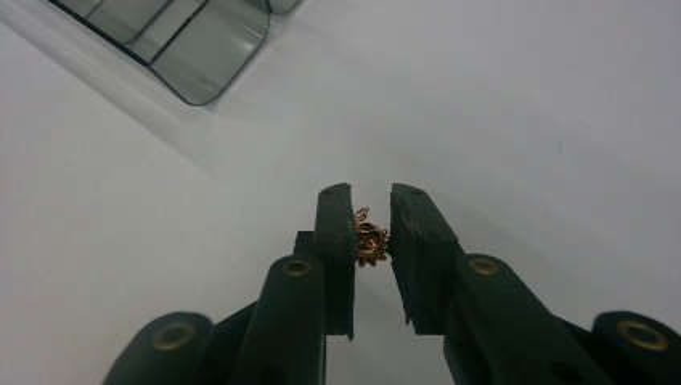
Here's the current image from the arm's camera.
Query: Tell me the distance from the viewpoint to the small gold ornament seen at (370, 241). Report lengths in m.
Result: 0.099 m.
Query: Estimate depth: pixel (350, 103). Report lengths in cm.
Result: It's about 16.4 cm away.
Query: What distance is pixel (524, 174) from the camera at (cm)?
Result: The camera is 14.9 cm from pixel (524, 174).
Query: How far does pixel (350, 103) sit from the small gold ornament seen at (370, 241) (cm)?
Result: About 8.6 cm apart.
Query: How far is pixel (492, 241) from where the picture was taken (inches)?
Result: It's about 5.7 in away.
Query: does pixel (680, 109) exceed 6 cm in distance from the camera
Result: Yes.
